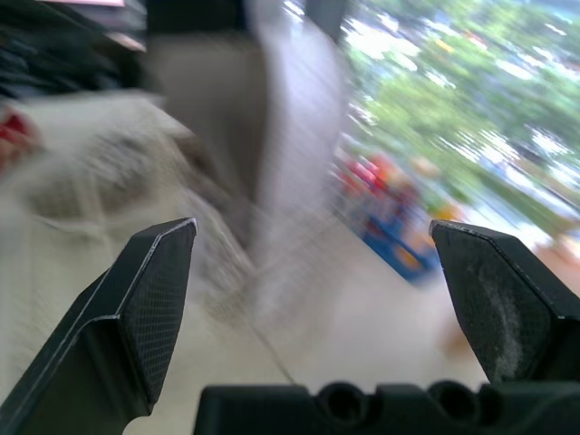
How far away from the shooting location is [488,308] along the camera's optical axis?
76 millimetres

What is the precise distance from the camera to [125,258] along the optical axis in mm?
72

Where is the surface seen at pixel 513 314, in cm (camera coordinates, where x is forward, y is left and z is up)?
(6.8, -4.4, -1.9)

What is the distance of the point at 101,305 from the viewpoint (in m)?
0.06

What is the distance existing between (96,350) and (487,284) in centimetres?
7.9

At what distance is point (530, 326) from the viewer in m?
0.06

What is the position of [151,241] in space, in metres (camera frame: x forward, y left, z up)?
(0.077, 0.029, -0.005)

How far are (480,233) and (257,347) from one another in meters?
0.30

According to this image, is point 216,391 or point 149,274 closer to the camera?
point 216,391

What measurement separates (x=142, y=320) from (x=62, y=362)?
0.01 metres

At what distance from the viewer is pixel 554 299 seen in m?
0.06

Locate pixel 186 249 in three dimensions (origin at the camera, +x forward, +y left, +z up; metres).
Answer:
(0.096, 0.028, -0.009)

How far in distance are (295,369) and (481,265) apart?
28.5 cm

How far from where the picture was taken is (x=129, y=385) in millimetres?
66

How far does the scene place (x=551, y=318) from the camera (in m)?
0.06

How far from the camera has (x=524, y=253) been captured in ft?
0.24

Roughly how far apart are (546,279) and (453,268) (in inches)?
1.05

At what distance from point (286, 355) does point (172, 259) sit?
0.931ft

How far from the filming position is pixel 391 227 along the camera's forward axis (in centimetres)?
46.8
